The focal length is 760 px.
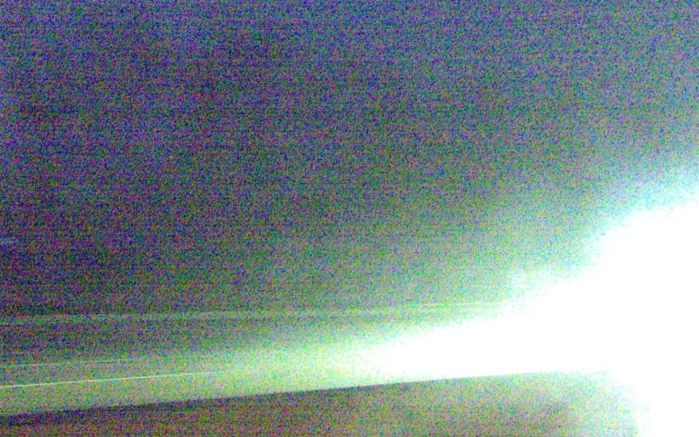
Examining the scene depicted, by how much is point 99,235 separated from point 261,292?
8.76m

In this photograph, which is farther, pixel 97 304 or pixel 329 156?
pixel 329 156

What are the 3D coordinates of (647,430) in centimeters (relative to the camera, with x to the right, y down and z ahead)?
(174, 121, 472)

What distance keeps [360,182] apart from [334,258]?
854cm

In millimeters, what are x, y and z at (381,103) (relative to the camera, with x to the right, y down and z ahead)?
(2013, -7326, 51531)

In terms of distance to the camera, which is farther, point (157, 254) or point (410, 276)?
point (410, 276)

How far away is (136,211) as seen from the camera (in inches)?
1588

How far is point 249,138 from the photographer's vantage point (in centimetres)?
4110

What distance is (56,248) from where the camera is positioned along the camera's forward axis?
3464 cm

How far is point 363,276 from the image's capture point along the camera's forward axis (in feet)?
144

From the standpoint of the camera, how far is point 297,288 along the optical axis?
3996cm

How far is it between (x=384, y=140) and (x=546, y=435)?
45.2m

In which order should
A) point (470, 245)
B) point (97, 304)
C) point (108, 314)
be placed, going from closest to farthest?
point (108, 314), point (97, 304), point (470, 245)

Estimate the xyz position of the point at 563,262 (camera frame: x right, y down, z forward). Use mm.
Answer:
(15261, 3116, 57582)

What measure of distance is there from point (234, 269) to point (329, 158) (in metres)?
12.5

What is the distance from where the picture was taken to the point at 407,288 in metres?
44.5

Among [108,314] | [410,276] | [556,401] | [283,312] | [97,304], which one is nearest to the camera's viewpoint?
[556,401]

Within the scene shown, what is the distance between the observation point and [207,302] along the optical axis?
3578 cm

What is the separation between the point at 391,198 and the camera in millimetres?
47470

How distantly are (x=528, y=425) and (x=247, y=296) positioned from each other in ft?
112

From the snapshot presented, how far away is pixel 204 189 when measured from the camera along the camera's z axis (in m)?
40.1

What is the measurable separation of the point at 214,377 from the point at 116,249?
2364 cm

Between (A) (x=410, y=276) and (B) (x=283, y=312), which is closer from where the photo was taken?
(B) (x=283, y=312)
